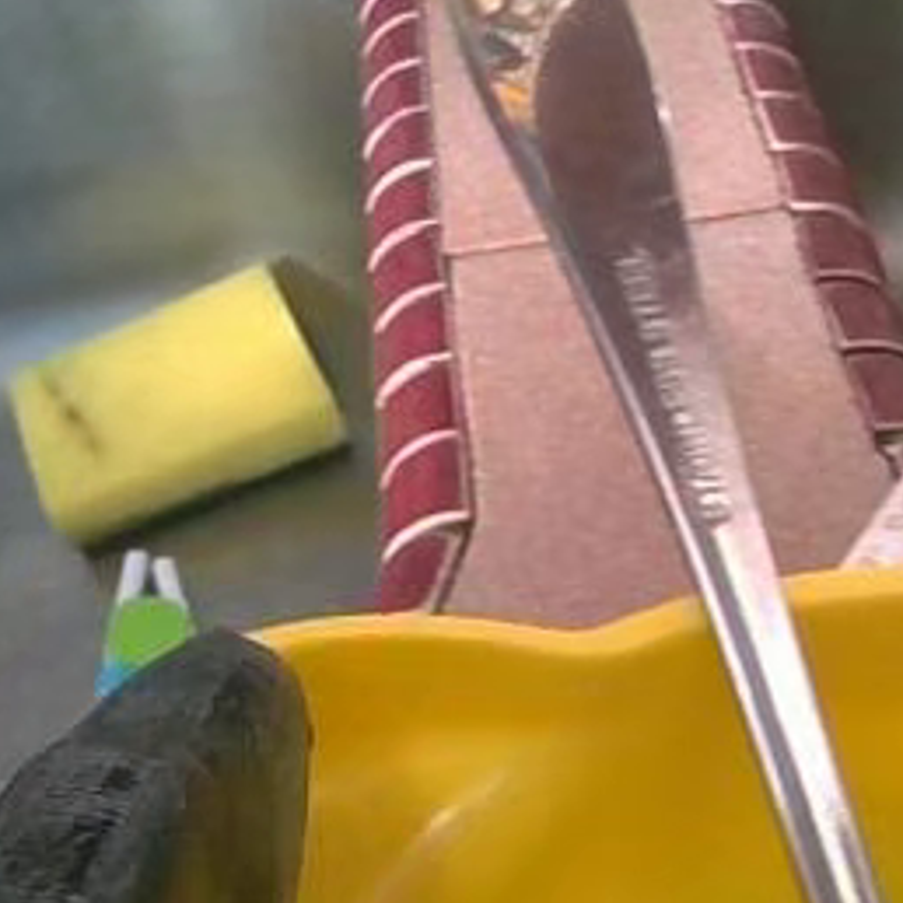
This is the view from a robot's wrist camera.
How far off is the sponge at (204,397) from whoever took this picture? roughly 42.6 cm
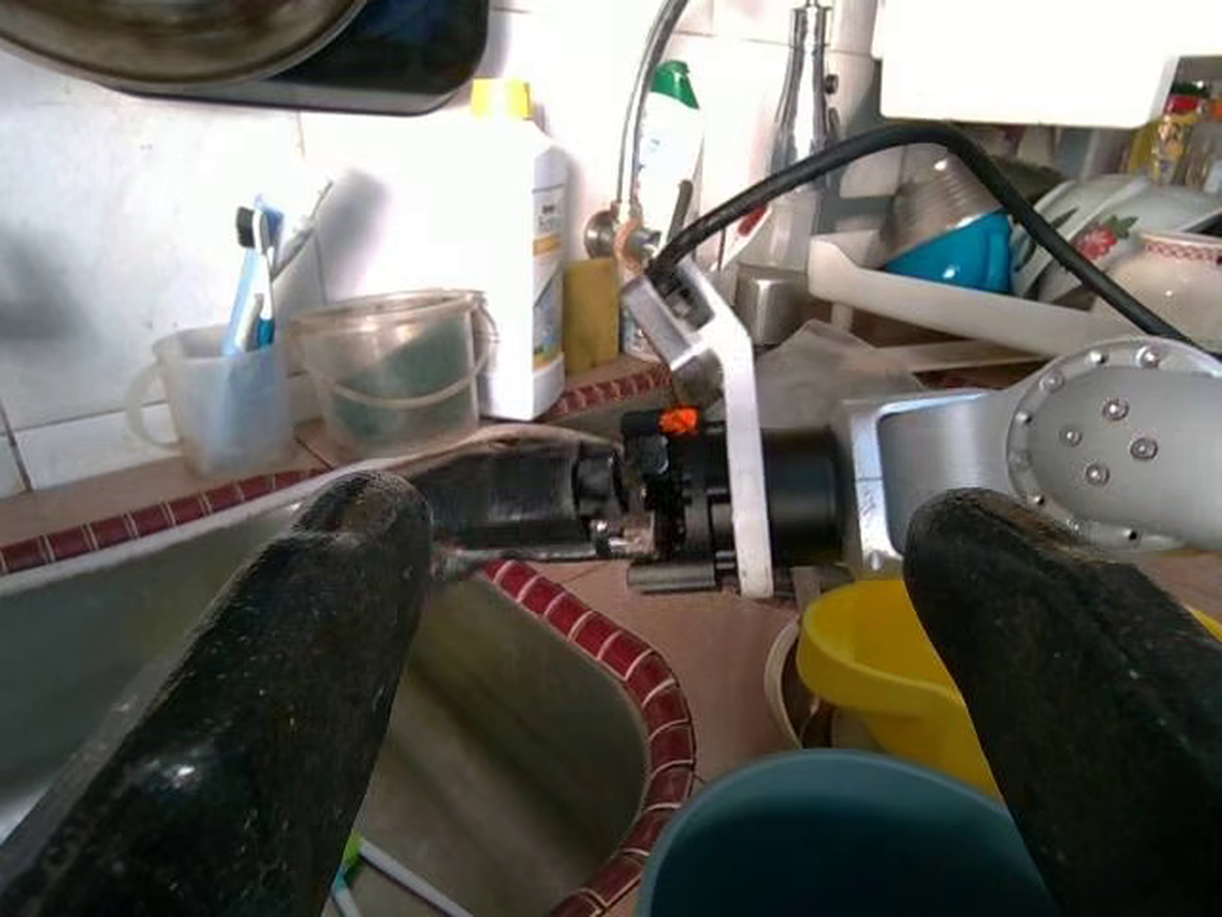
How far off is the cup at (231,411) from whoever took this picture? roughly 44.0 cm
